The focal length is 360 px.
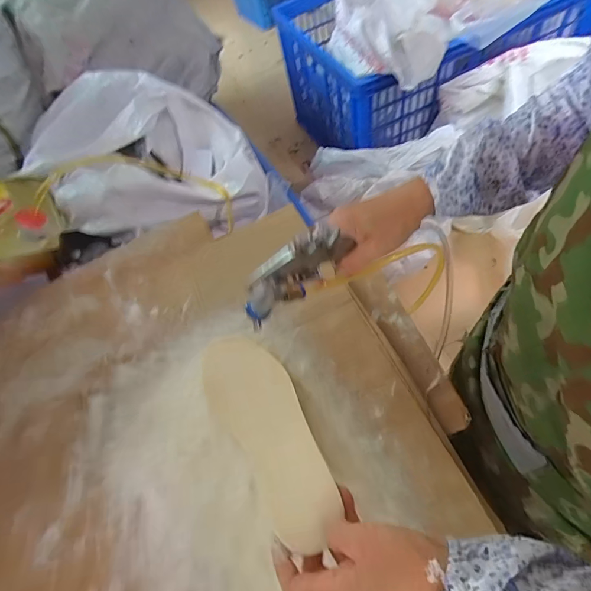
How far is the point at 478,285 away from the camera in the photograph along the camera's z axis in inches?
51.67

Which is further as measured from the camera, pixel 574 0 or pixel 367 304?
pixel 574 0

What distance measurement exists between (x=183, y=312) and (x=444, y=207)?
0.38 meters

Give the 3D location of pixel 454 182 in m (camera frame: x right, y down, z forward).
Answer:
(0.147, -0.104, 0.336)

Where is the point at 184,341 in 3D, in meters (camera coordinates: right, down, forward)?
(-0.152, 0.063, 0.497)

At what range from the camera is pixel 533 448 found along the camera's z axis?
32.6 cm

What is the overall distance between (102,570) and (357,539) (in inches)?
11.00

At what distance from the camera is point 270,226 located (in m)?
0.58

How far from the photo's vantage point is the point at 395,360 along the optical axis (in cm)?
44.5

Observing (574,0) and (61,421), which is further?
(574,0)

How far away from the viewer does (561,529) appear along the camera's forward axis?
354mm

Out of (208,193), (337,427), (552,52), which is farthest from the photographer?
(552,52)

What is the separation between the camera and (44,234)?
2.104 feet

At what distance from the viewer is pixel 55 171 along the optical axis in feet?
2.34

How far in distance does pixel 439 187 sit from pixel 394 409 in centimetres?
24.4

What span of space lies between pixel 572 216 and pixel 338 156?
44.01 inches

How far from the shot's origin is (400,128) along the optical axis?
1.35 meters

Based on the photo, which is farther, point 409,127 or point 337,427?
point 409,127

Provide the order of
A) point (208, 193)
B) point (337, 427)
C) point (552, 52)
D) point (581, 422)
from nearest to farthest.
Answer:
point (581, 422)
point (337, 427)
point (208, 193)
point (552, 52)

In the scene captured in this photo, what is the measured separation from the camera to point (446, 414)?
44.0 centimetres

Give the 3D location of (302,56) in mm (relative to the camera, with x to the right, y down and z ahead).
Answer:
(30, -958, 1457)

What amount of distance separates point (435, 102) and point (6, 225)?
4.418 ft

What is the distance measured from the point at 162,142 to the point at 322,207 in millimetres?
659
